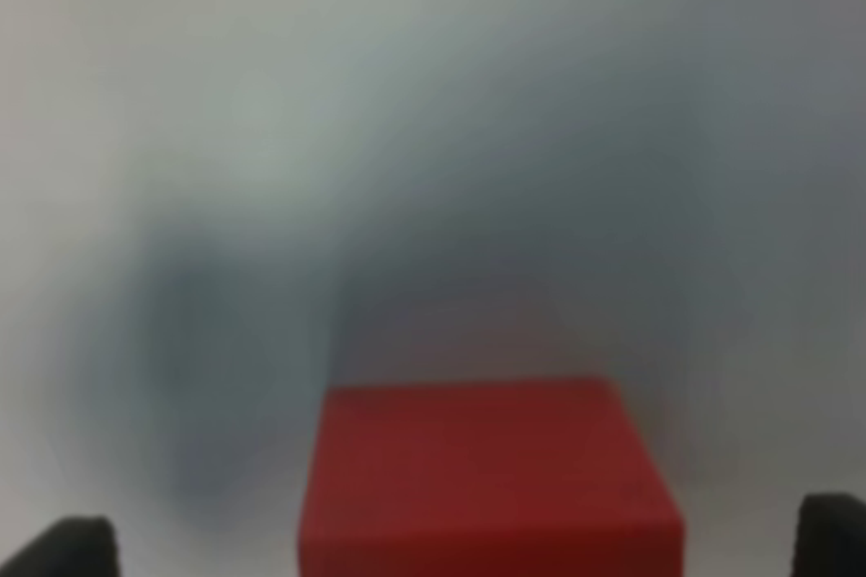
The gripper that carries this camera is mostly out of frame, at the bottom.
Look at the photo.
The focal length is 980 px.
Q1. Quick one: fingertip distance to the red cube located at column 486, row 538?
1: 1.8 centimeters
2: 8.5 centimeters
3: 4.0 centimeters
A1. 1

